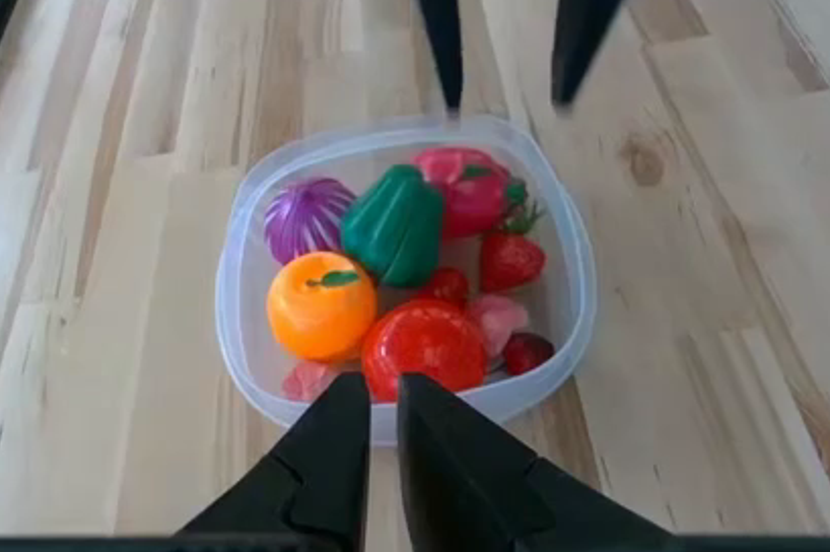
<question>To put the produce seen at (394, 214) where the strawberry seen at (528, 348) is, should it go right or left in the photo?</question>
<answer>right</answer>
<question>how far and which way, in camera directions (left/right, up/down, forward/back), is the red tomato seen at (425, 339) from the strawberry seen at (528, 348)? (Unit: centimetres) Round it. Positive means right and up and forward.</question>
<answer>-5, 0, -1</answer>
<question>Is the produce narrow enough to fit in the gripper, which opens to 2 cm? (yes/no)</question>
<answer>no</answer>
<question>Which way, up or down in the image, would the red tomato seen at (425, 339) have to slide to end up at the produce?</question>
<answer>up</answer>
